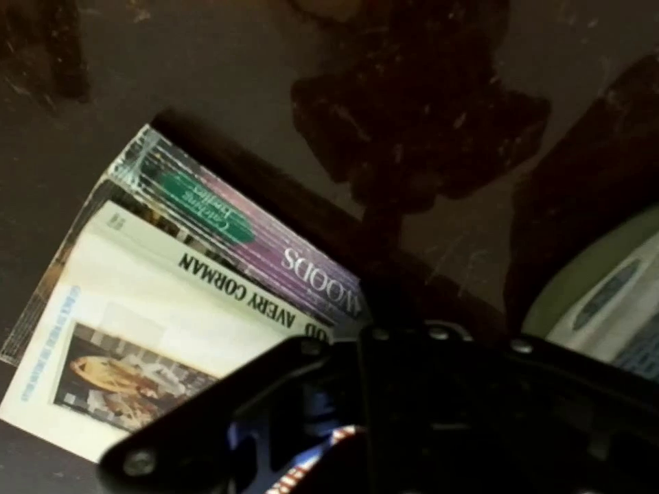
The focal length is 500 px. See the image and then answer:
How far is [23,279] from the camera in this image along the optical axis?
207 millimetres

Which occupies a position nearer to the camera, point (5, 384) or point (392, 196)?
point (392, 196)

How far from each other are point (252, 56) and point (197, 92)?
0.021 meters

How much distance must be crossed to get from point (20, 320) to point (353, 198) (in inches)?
6.54

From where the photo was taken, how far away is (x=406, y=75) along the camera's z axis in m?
0.146

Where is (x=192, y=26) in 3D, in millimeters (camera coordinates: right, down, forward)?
(-39, -63, 142)

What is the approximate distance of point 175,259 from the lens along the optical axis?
0.529ft

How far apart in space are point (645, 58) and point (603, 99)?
0.013 m

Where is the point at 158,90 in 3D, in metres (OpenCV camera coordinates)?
(-0.053, -0.049, 0.154)

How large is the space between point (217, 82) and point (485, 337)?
13.7 cm

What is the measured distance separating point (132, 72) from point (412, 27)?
0.275 feet

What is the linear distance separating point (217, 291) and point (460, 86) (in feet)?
0.320

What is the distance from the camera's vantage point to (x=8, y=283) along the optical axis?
20.9cm

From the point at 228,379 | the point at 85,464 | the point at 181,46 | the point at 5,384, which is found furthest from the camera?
the point at 85,464

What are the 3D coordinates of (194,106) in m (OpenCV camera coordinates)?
(-0.042, -0.044, 0.156)

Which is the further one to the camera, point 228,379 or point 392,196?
point 392,196

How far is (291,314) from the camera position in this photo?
0.173 m

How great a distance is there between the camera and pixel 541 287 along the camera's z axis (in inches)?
7.25

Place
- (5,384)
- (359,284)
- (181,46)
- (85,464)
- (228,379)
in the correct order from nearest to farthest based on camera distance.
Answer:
1. (228,379)
2. (181,46)
3. (359,284)
4. (5,384)
5. (85,464)

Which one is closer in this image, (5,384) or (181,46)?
(181,46)

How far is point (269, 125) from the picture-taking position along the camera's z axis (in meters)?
0.157

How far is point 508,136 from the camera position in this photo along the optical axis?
0.504 feet

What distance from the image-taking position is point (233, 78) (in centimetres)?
15.0
